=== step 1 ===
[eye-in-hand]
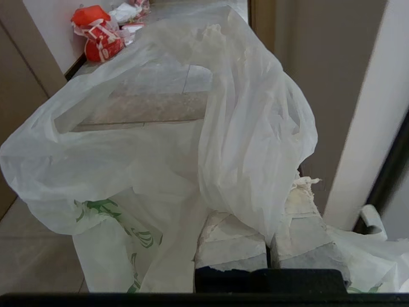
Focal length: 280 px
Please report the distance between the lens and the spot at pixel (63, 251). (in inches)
approximately 37.3 inches
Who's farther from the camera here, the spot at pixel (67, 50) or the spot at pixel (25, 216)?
the spot at pixel (67, 50)
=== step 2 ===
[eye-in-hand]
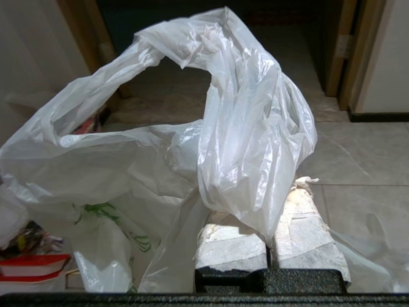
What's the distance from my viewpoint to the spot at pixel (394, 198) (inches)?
approximately 35.1 inches
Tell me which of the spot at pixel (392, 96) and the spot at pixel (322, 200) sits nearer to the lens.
the spot at pixel (322, 200)
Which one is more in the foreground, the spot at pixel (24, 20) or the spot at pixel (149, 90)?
the spot at pixel (24, 20)
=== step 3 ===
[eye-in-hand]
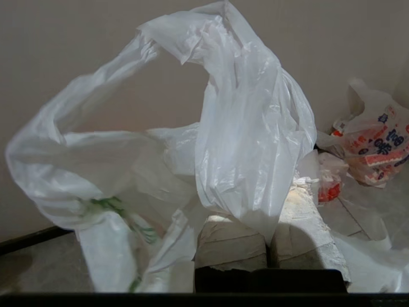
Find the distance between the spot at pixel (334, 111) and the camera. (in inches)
approximately 38.5 inches
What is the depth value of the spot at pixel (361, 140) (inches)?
approximately 34.9 inches
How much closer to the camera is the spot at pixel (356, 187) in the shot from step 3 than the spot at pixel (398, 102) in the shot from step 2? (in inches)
5.8 inches
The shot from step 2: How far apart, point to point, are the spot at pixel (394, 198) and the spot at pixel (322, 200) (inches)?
approximately 9.7 inches
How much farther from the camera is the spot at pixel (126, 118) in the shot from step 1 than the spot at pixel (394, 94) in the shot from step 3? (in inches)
17.8 inches
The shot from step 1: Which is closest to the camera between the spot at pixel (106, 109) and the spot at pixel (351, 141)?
the spot at pixel (351, 141)
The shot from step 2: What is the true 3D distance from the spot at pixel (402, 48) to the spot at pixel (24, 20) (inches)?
approximately 56.2 inches
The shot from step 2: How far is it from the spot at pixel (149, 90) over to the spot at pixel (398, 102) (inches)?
approximately 49.7 inches
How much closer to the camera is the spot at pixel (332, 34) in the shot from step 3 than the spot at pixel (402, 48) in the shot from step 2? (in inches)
7.1 inches
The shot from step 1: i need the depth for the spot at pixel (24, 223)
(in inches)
approximately 41.6 inches
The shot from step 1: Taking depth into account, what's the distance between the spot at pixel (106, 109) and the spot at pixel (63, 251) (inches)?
approximately 31.6 inches
